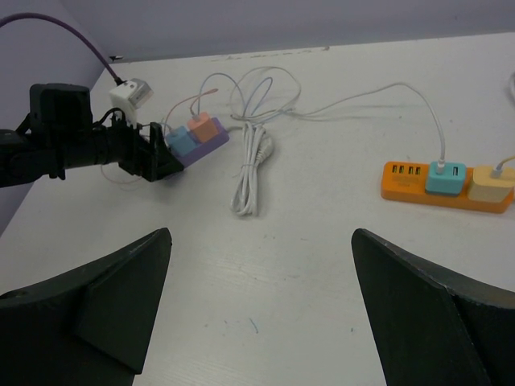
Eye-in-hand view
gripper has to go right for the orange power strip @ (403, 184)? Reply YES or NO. YES
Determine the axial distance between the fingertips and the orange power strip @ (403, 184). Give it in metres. 0.214
